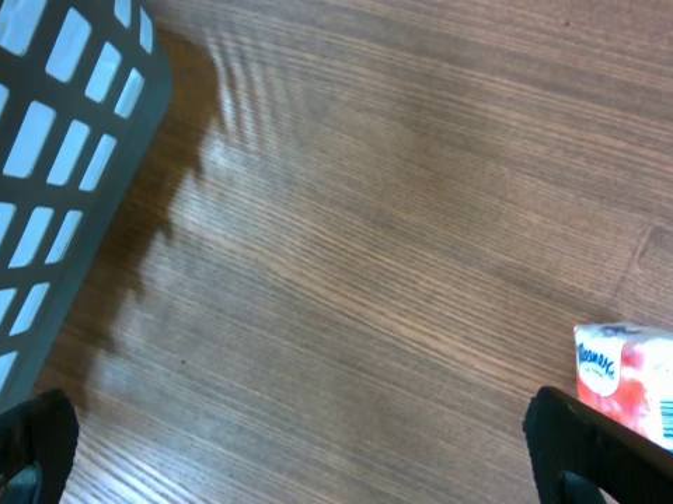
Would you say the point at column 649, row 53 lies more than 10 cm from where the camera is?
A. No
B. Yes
B

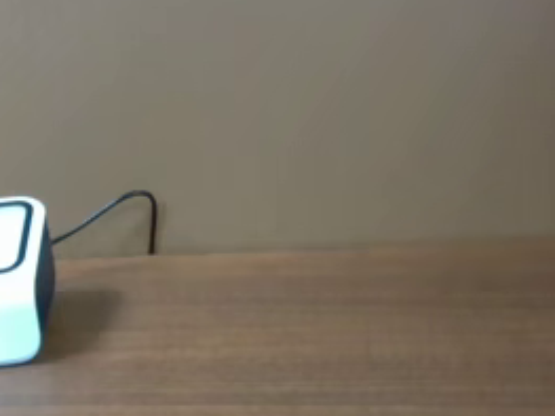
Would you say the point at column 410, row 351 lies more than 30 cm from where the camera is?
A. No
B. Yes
B

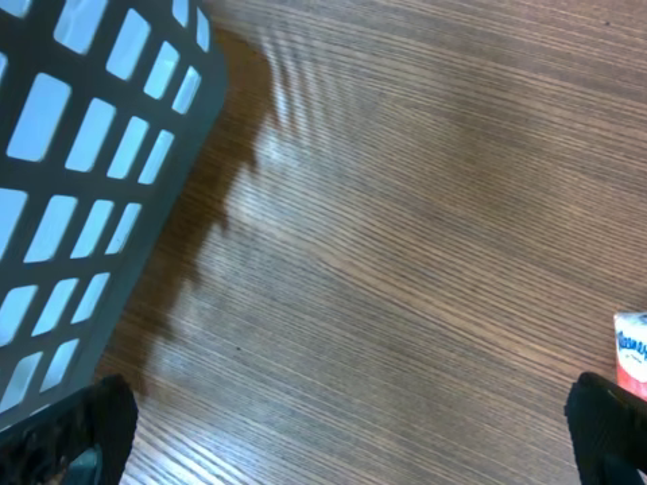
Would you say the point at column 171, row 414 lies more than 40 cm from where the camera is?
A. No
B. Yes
A

